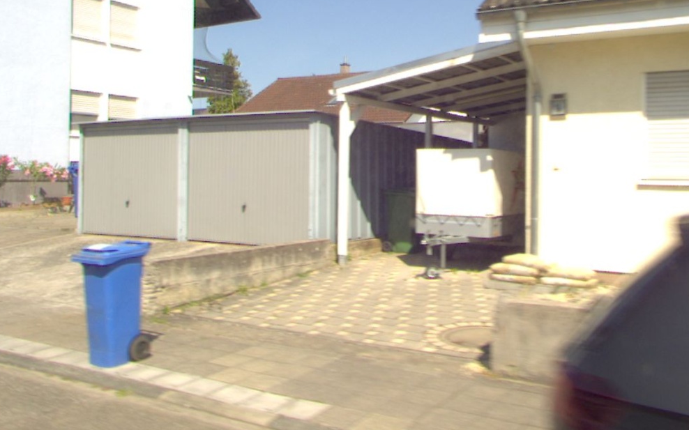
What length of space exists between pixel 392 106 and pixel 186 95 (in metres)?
14.2

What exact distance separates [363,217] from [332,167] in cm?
119

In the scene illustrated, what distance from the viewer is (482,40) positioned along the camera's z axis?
7.96 m

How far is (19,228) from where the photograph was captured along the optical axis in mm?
14348

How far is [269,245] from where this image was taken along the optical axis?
11.0 meters

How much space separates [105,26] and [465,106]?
43.7 ft

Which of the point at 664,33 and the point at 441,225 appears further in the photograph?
the point at 441,225

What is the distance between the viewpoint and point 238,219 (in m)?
11.3

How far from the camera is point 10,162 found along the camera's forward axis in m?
18.8

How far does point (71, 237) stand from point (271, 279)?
557cm

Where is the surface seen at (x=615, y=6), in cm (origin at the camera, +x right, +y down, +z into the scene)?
(296, -218, 715)

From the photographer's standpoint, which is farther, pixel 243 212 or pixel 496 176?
pixel 243 212

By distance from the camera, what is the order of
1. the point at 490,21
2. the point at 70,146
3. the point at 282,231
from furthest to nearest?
the point at 70,146
the point at 282,231
the point at 490,21

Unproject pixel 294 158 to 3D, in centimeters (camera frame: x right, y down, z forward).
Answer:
(-75, -84, 1062)

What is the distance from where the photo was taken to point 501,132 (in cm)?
1482

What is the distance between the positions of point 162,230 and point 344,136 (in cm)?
404

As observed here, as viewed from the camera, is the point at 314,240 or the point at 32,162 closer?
the point at 314,240

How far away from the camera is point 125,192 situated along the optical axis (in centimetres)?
1283

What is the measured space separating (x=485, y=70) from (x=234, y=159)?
428 cm

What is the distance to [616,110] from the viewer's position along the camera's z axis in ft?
25.6

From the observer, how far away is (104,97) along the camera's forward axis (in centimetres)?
2133

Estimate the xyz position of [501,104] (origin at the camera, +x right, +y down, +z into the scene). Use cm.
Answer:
(321, -216, 1372)

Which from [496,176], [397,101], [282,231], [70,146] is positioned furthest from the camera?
[70,146]
